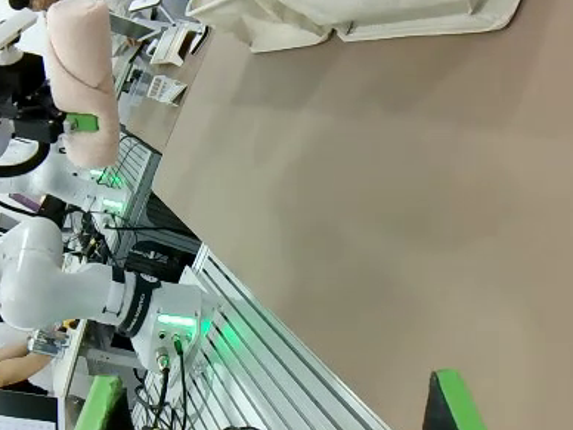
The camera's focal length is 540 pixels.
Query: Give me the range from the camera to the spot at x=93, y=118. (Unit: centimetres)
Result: 61.8
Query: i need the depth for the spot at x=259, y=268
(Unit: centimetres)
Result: 62.0
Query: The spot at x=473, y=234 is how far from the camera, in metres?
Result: 0.370
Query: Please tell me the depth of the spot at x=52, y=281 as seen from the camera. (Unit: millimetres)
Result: 885
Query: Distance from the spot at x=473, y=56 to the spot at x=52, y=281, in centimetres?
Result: 77.6
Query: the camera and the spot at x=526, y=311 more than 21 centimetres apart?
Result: Yes
